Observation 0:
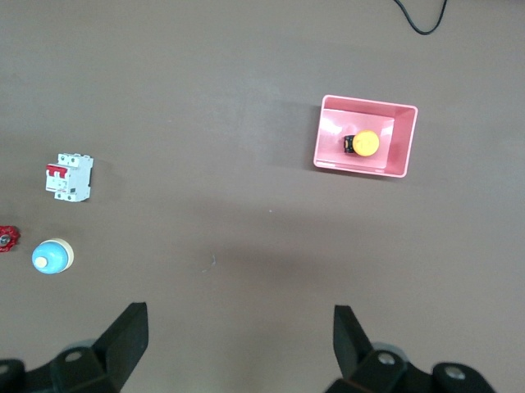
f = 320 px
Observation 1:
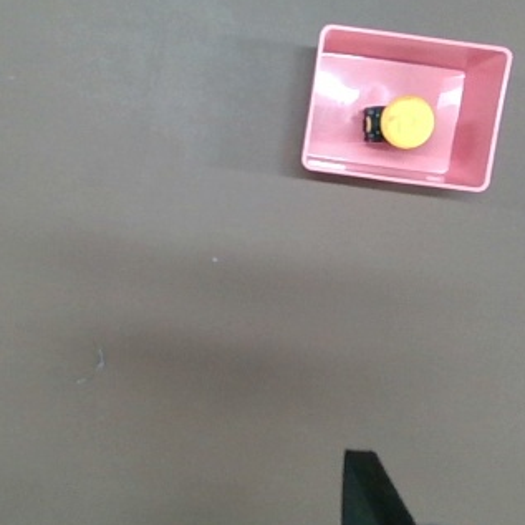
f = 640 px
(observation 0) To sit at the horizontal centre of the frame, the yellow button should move left.
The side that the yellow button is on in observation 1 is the right.
